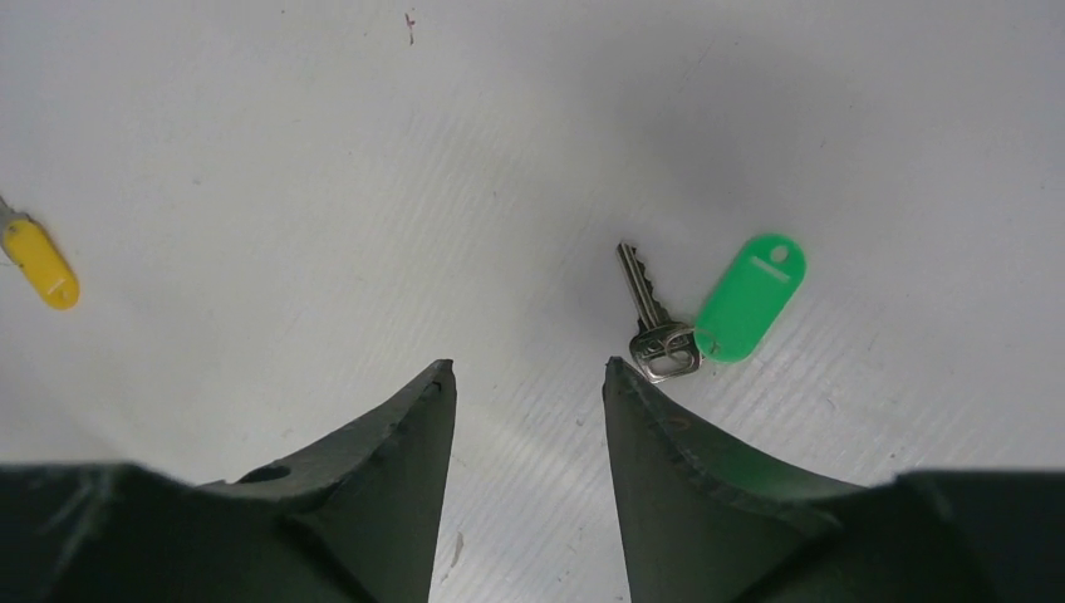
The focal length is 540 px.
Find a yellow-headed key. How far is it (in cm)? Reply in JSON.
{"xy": [40, 269], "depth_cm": 26.4}
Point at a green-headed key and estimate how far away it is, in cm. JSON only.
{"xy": [749, 300], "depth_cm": 18.8}
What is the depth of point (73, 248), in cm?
26.5
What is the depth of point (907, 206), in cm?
17.3
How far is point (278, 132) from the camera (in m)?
0.23
